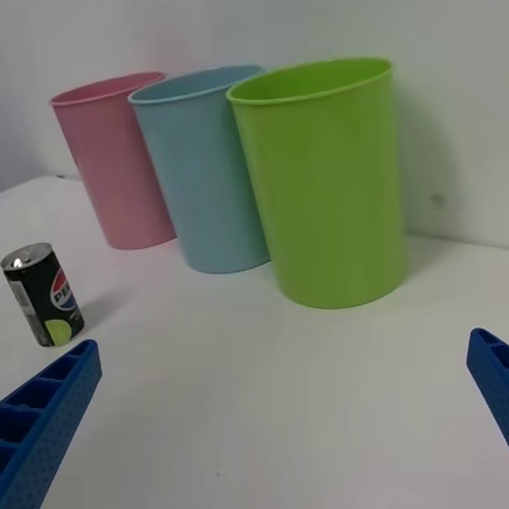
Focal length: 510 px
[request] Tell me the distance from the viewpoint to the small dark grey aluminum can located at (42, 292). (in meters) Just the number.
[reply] 0.518
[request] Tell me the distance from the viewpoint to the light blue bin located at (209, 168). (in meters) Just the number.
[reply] 0.553
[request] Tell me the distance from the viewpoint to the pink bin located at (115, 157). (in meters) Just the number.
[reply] 0.659
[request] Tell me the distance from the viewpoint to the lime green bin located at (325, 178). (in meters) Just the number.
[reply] 0.450
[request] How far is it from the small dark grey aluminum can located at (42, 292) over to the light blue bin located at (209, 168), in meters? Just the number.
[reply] 0.216
